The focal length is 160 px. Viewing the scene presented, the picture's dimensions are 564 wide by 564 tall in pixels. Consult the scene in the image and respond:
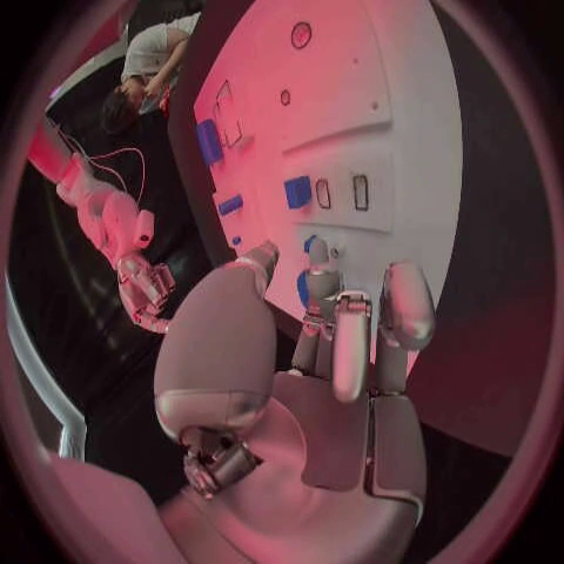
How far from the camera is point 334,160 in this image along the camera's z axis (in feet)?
0.39

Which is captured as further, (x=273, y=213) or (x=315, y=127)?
(x=273, y=213)

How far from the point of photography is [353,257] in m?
0.15

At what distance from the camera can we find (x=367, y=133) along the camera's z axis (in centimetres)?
9.1

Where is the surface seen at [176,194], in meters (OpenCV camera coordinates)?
(-0.431, -0.280, 0.505)

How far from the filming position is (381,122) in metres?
0.08

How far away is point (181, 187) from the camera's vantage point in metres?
0.50

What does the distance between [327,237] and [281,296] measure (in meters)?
0.17

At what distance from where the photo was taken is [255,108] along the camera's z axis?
141 millimetres

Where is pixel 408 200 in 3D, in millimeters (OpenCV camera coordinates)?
(95, -50, 93)

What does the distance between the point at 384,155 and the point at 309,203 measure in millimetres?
84

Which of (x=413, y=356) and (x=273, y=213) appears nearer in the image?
(x=413, y=356)

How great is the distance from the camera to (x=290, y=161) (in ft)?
0.50

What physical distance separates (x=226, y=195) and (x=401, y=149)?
27.9cm

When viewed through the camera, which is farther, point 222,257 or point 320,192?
point 222,257

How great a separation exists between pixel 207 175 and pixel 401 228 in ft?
1.26

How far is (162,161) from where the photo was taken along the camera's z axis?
0.43 metres

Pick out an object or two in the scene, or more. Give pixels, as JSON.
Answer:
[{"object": "board", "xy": [353, 71]}]
